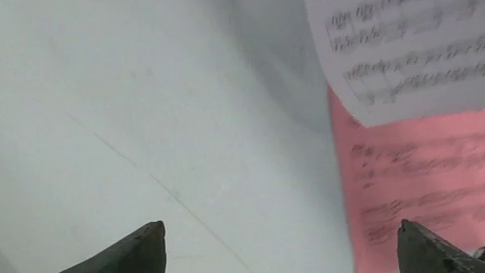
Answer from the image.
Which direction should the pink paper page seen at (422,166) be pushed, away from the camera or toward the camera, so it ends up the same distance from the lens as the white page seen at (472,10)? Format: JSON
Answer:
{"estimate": "toward the camera"}
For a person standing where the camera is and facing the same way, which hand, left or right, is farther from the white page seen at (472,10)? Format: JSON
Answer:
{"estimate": "left"}
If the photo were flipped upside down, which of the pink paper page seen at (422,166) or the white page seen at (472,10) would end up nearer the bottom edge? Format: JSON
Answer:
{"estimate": "the white page"}
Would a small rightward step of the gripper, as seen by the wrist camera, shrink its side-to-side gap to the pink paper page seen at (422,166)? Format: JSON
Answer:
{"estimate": "yes"}
